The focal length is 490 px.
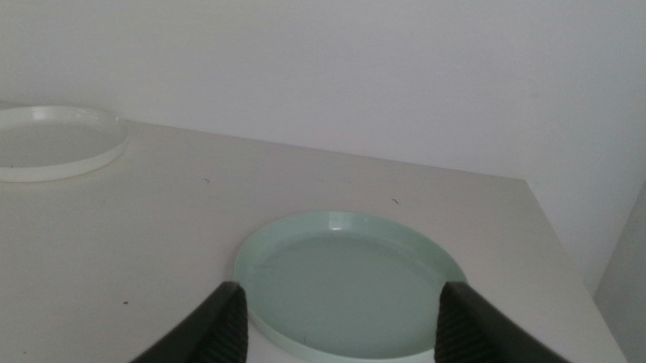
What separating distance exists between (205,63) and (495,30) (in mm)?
355

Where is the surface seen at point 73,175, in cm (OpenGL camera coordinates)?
(-26.1, 0.7, -51.2)

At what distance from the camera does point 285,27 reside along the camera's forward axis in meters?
0.591

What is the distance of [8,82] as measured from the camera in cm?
67.4

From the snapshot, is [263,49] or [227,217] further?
[263,49]

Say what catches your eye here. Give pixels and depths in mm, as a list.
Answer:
- white bowl (42, 140): 565 mm
- mint green bowl (347, 285): 405 mm

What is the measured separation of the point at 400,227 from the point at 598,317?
0.181 m

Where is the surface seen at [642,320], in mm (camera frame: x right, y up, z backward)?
(388, -169, -595)

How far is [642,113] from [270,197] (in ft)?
1.493

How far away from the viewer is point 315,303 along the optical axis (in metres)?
0.382

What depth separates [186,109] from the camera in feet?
2.154

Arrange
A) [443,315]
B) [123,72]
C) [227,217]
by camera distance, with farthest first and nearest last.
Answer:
1. [123,72]
2. [227,217]
3. [443,315]

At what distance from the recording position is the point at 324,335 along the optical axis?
1.161ft

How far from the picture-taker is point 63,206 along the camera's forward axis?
45.6 centimetres

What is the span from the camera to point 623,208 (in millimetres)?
643

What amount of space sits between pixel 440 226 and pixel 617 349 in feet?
0.615

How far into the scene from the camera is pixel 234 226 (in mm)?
463

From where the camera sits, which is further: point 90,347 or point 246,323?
point 90,347
